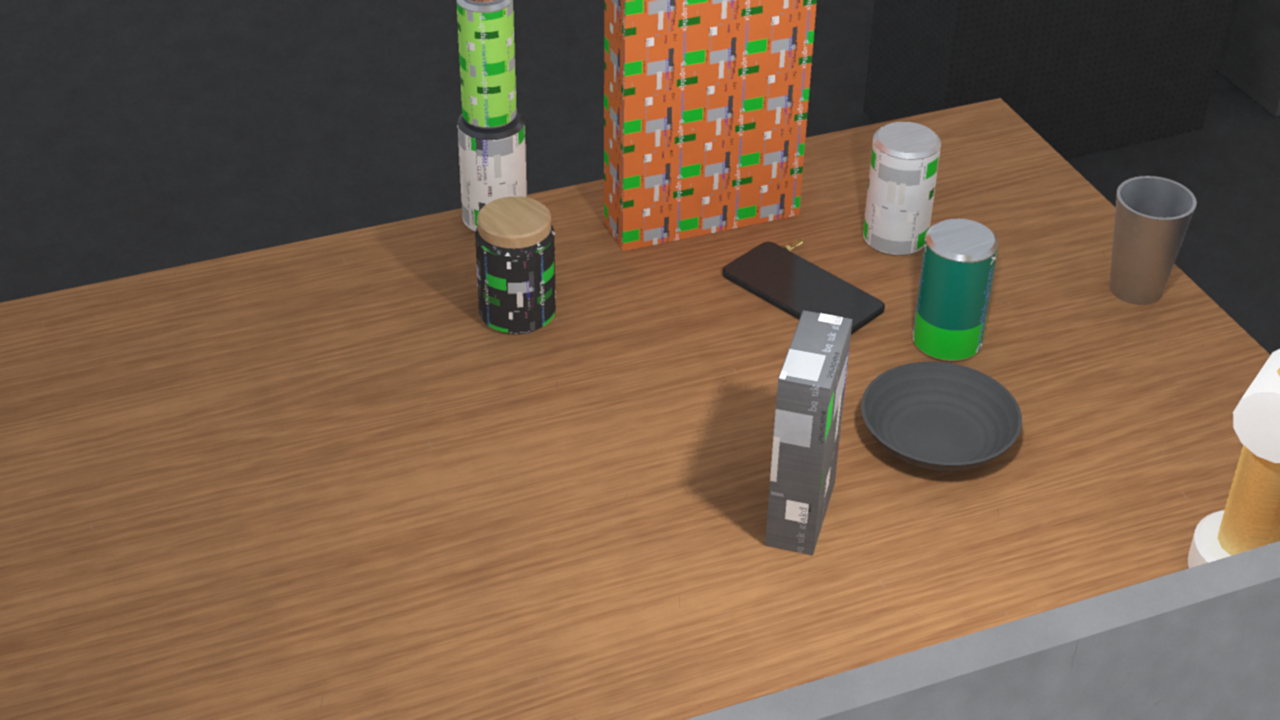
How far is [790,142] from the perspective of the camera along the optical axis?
1.873 m

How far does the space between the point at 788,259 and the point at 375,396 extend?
17.37 inches

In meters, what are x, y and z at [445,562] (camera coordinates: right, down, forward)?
(-0.160, 0.166, 1.533)

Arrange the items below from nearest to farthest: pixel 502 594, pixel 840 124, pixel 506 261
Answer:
pixel 502 594
pixel 506 261
pixel 840 124

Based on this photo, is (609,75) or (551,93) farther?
(551,93)

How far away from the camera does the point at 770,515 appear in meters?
1.530

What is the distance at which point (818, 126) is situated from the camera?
362.4 centimetres

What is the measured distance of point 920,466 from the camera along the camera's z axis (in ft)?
5.266

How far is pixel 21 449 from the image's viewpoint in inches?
64.32

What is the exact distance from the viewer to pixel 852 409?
1.693m

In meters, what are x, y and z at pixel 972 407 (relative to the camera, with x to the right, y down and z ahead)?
(0.299, 0.043, 1.683)

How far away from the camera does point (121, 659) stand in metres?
1.445

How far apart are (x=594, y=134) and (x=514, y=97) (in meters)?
1.775

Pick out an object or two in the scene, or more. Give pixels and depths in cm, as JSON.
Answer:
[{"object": "can", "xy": [954, 289], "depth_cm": 169.3}, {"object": "phone", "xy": [800, 285], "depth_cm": 182.6}]

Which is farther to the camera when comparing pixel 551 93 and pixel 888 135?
pixel 551 93

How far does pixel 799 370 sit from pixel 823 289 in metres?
0.384

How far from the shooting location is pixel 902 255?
1877mm

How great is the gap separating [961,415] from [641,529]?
12.75 inches
